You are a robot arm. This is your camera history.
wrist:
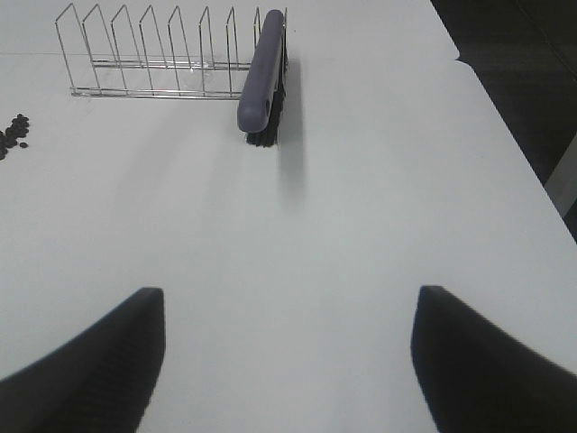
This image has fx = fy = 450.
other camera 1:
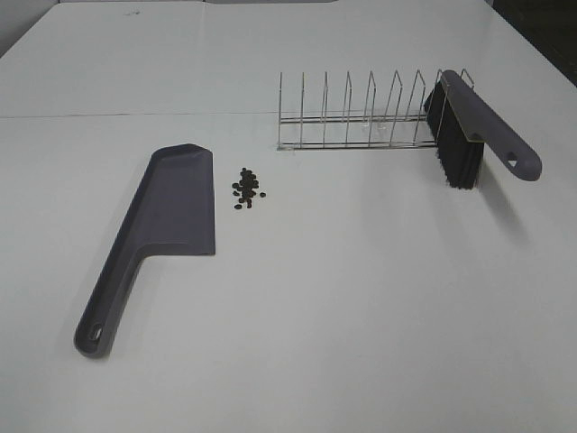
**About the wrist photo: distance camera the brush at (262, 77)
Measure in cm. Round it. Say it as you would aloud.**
Forty-seven centimetres

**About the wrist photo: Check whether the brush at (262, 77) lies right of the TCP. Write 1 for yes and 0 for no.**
0

